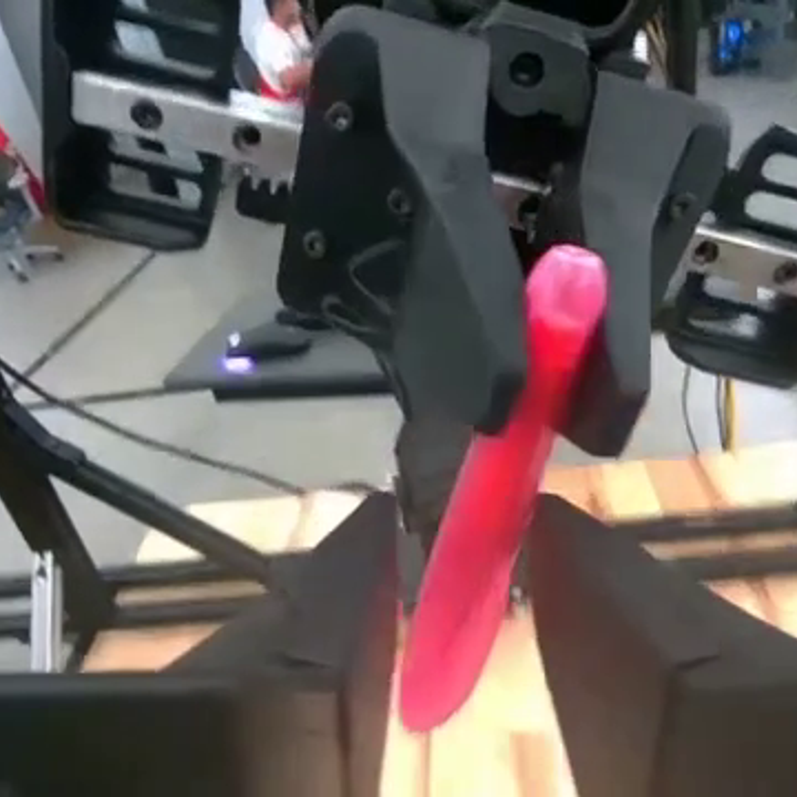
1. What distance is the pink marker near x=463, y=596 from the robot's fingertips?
1.1 cm
